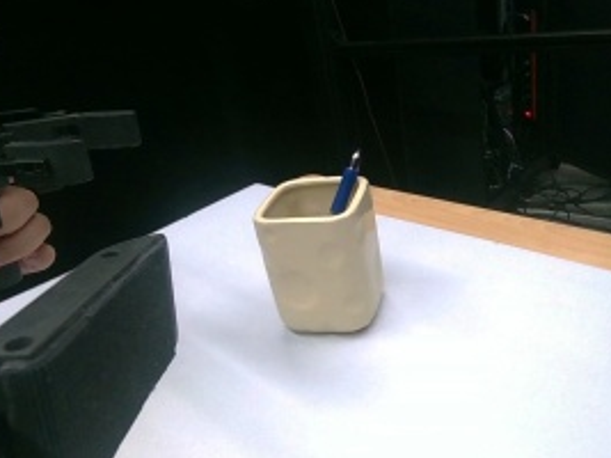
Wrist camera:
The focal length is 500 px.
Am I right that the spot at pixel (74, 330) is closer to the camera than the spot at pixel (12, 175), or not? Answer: yes
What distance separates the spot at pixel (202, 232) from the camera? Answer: 0.644 m
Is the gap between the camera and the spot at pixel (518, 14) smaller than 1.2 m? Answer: no
